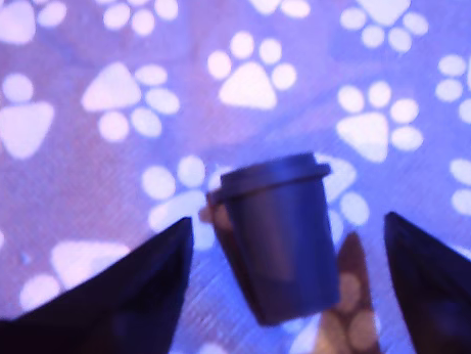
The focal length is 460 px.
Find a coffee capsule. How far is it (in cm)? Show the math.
Location: (282, 236)
Opposite edges: (264, 162), (307, 315)
Size in the image = sqrt((307 - 264)^2 + (315 - 162)^2) = 159 px
Actual size: about 4.1 cm
Depth = focal length * actual size / size in the image = 460 * 4.1 / 159 = 11.9 cm
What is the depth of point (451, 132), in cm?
16.8
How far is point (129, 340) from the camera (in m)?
0.087
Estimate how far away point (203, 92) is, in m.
0.164
